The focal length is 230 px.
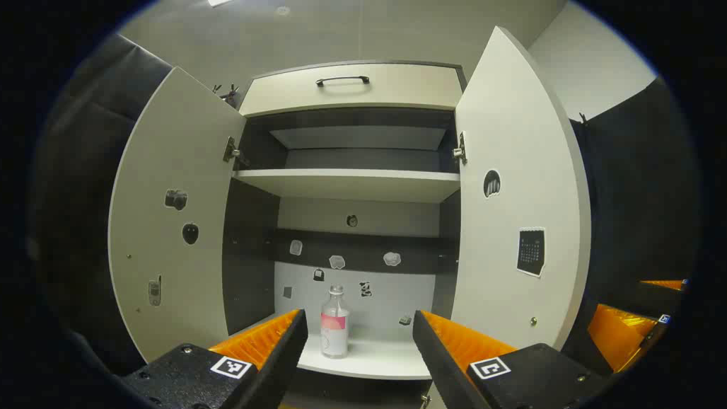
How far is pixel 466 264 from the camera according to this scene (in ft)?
0.961

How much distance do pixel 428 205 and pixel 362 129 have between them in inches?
11.68

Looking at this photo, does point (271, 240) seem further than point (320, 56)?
No

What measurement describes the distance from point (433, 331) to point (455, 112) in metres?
0.401

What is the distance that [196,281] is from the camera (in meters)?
0.310

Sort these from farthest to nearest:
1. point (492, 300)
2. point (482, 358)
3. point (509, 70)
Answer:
point (492, 300) > point (509, 70) > point (482, 358)

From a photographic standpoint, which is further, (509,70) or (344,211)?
(344,211)

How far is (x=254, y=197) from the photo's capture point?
0.533m

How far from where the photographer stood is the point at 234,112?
15.74 inches

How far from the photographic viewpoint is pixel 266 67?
3.569ft

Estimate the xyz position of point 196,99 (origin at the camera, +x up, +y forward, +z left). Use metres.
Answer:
(0.219, 0.281, 0.300)

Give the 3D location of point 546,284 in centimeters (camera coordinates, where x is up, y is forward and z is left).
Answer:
(-6.3, 11.1, -13.0)

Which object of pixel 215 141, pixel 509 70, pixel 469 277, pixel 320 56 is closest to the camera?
pixel 509 70

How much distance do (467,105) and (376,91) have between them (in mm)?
186

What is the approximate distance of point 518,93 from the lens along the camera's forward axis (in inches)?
5.85

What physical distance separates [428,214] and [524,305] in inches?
19.29

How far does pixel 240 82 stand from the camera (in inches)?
41.74

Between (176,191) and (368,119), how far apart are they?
411 mm

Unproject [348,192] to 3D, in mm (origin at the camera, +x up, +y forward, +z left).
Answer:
(34, 547, 37)

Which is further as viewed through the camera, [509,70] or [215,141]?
[215,141]

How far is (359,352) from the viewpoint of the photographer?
417 millimetres

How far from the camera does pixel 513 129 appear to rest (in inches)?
6.82

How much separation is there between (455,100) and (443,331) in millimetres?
426
